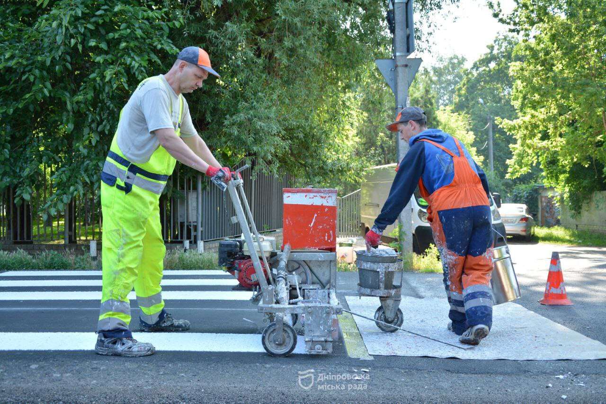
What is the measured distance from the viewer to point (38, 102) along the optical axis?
30.8 ft

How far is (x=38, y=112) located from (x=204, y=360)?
7186 millimetres

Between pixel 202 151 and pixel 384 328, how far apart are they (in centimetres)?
212

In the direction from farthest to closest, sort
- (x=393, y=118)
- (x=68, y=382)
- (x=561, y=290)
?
(x=393, y=118) > (x=561, y=290) > (x=68, y=382)

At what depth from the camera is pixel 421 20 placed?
45.4 ft

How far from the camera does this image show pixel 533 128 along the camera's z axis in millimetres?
20547

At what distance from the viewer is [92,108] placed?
920cm

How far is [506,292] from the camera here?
17.1 ft

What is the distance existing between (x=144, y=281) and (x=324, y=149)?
10.7 m

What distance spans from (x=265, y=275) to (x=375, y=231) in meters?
0.98

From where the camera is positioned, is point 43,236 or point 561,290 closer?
point 561,290

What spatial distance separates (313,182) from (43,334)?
34.8 ft

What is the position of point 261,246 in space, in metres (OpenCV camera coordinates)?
(-0.32, 0.34, 4.63)

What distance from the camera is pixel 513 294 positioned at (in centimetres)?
526

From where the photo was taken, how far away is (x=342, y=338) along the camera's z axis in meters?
4.76

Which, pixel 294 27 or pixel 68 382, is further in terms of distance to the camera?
pixel 294 27

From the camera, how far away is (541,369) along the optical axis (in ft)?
13.1

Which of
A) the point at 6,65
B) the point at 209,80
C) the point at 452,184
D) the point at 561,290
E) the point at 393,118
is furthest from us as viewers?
the point at 393,118

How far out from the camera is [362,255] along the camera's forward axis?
4875 mm

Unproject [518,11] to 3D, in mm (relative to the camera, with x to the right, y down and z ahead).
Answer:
(6796, -6012, 18828)

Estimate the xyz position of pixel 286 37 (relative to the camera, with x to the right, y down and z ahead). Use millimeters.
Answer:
(-309, -3020, 10984)

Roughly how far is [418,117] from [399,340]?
1.83 meters

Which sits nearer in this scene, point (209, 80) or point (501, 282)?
point (501, 282)
